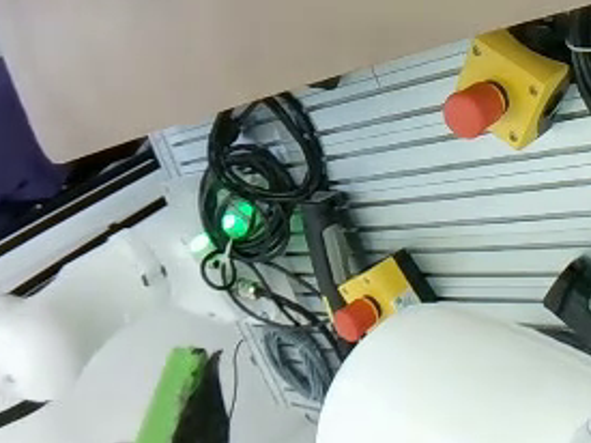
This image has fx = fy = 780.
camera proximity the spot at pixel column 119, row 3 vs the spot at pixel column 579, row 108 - The spot at pixel column 579, row 108
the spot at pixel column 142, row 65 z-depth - 82.1 cm
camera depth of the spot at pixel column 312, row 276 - 98.3 cm
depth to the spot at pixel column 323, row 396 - 111.0 cm
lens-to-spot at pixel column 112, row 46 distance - 85.6 cm
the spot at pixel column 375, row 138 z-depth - 81.1 cm
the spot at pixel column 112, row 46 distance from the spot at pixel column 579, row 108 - 52.0 cm
